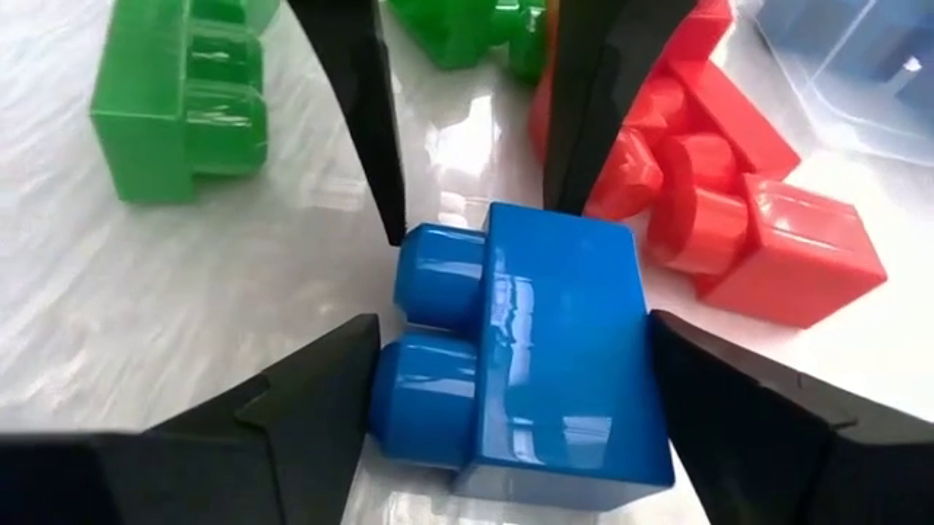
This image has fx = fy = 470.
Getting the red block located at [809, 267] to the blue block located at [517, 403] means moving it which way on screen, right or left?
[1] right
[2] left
[2]
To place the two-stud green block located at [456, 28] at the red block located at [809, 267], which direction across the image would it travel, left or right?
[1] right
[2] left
[1]
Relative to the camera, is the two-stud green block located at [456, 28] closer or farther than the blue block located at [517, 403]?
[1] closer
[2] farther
[2]
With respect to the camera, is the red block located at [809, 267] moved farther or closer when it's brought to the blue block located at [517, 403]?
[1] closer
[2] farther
[1]
